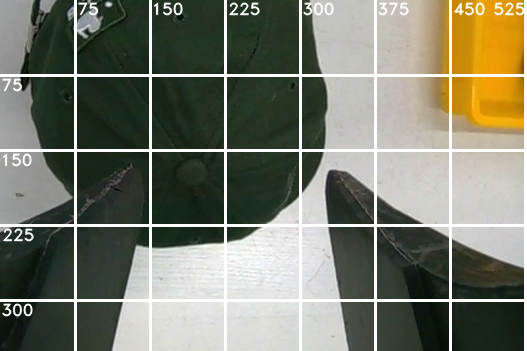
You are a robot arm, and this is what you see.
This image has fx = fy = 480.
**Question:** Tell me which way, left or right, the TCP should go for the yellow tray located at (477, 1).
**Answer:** Right

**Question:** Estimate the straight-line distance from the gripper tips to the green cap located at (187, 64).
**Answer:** About 8.6 centimeters

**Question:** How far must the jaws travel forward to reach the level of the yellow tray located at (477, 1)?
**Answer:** About 32.9 centimeters

